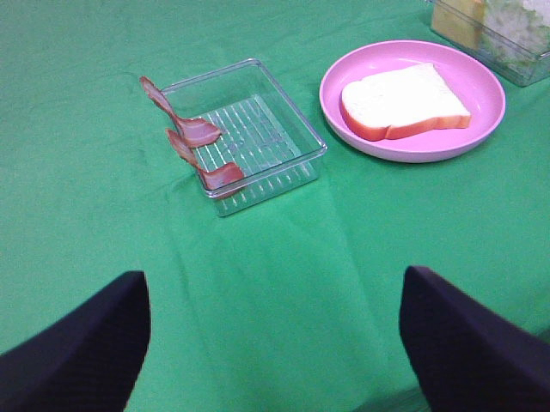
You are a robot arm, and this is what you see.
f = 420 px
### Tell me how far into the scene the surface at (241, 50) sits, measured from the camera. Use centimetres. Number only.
64.6

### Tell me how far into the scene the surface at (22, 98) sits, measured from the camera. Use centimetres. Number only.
61.0

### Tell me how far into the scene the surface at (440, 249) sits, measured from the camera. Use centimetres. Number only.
40.1

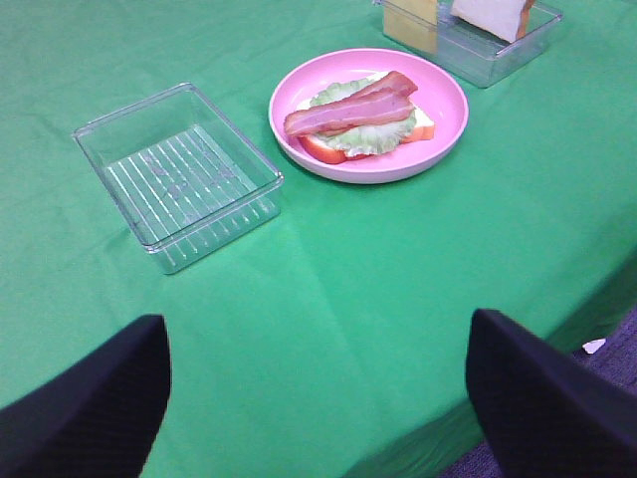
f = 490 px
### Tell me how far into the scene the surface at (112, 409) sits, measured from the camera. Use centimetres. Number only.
9.0

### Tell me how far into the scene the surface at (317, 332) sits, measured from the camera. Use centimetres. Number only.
39.0

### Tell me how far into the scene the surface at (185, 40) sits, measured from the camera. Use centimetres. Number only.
68.7

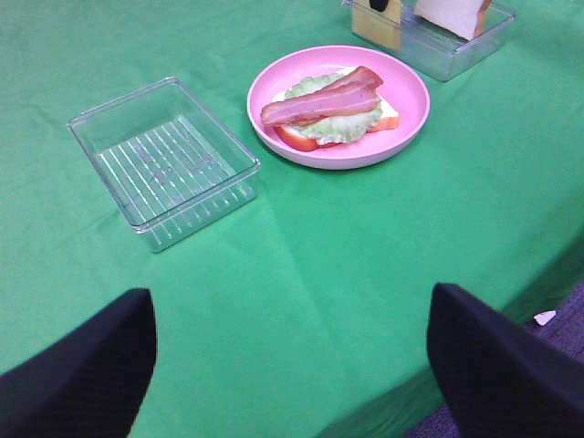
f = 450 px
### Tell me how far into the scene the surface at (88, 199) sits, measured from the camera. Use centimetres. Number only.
48.0

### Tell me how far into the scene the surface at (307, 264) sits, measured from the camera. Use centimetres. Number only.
41.5

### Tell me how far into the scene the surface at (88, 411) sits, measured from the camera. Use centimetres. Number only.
8.3

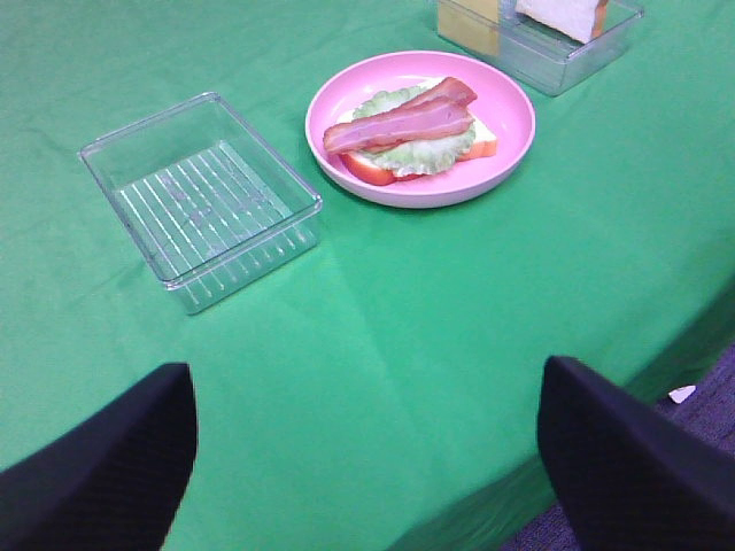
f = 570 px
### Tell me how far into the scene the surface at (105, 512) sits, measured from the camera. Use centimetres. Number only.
8.1

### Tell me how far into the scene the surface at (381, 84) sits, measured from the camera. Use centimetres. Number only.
58.6

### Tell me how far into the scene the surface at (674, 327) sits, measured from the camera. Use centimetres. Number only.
41.6

